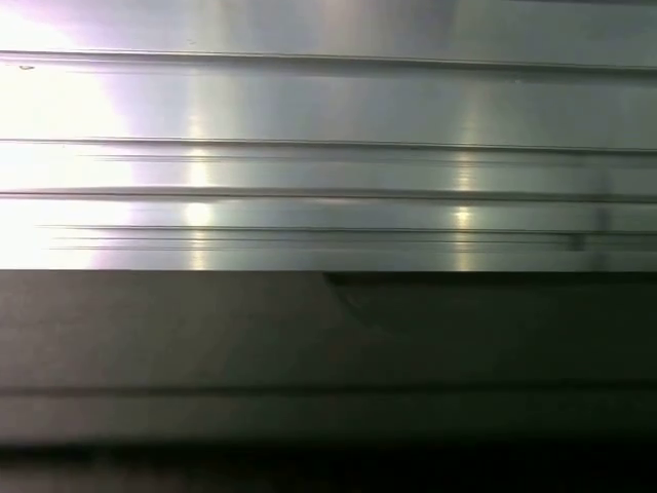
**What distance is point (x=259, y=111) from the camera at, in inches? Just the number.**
7.6

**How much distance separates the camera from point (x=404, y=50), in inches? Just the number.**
7.5

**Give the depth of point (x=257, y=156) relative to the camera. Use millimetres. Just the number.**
207

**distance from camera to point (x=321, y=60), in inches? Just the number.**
7.4

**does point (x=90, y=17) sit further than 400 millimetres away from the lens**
No.

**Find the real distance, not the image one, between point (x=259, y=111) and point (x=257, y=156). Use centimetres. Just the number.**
2.3

